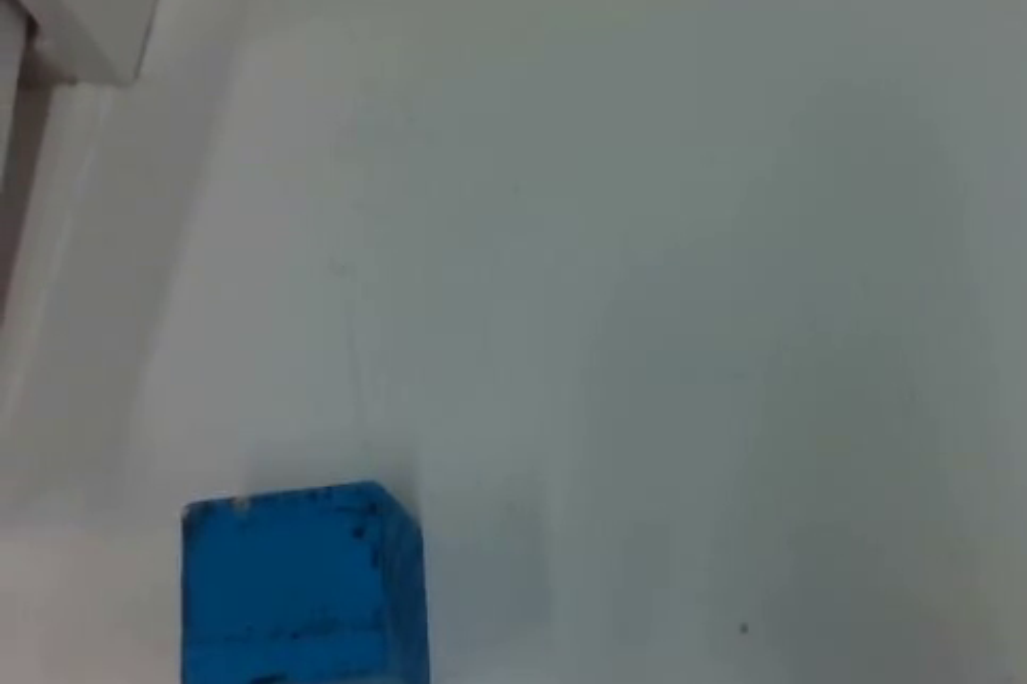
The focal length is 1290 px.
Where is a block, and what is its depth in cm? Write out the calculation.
Location: (305, 597)
Edges: (181, 610), (425, 591)
Size in the image = sqrt((425 - 181)**2 + (610 - 591)**2) = 245 px
Physical size ~ 6.5 cm
Distance from the camera = focal length * physical size / size in the image = 1290 * 6.5 / 245 = 34.2 cm
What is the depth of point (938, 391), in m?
0.388
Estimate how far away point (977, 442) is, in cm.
38.3
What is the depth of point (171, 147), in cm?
42.0
